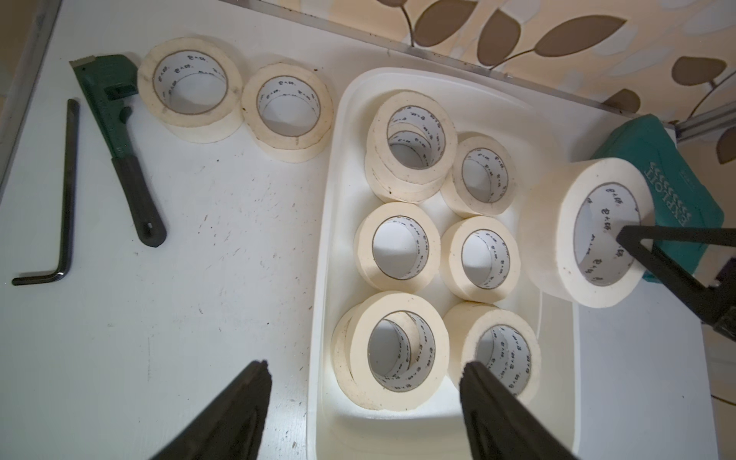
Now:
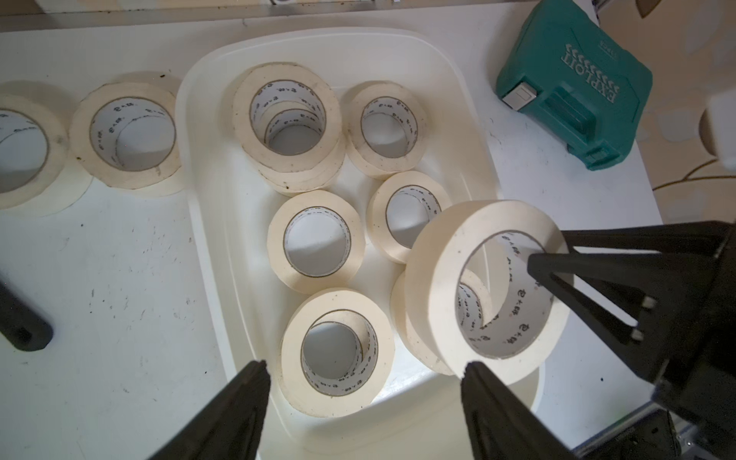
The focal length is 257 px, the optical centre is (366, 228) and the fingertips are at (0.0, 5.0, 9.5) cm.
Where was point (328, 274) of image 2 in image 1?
[401, 279]
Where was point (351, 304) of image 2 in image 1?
[422, 312]
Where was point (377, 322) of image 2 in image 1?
[439, 337]
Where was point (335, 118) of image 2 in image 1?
[451, 151]
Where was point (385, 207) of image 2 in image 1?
[464, 240]
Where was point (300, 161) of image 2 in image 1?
[415, 175]
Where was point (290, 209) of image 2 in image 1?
[387, 211]
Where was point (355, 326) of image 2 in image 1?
[410, 335]
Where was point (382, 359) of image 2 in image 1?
[435, 373]
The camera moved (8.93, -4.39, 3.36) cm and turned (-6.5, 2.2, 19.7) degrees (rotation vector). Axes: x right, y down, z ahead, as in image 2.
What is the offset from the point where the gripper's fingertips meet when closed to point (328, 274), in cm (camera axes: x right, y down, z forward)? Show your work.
Same point in image 1: (401, 279)
Lens distortion: small
With the camera's turn undone = (401, 279) rotated by (6.5, -2.2, -19.7) degrees = (401, 237)
Shift in x = 401 - 328 = 73 px
Pixels from centre = 401 - 366 = 35 px
Depth = (focal length * move right - pixels from centre * move ahead) / shift = (257 * 8.93 - 35 * 3.36) / 73 = (2295.01 - 117.6) / 73 = 2177.41 / 73 = 29.8 cm
Right of the camera ≈ -4.4 cm
Down from the camera ≈ 5.0 cm
From the fingertips = (right, down, depth) - fingertips = (-4.4, 5.0, 29.8) - (0.0, 5.0, 9.5) = (-4.4, 0.0, 20.3) cm
Would the fingertips close on that exact spot? no
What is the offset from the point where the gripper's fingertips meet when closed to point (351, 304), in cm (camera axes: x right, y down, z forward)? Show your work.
Same point in image 1: (422, 312)
Lens distortion: small
With the camera's turn undone = (422, 312) rotated by (6.5, -2.2, -19.7) degrees = (430, 260)
Shift in x = 430 - 351 = 79 px
Pixels from centre = 430 - 366 = 64 px
Depth = (focal length * move right - pixels from centre * move ahead) / shift = (257 * 8.93 - 64 * 3.36) / 79 = (2295.01 - 215.04) / 79 = 2079.97 / 79 = 26.3 cm
Right of the camera ≈ -1.5 cm
Down from the camera ≈ 7.3 cm
From the fingertips = (right, down, depth) - fingertips = (-1.5, 7.3, 26.3) - (0.0, 5.0, 9.5) = (-1.5, 2.3, 16.8) cm
Would the fingertips close on that exact spot? no
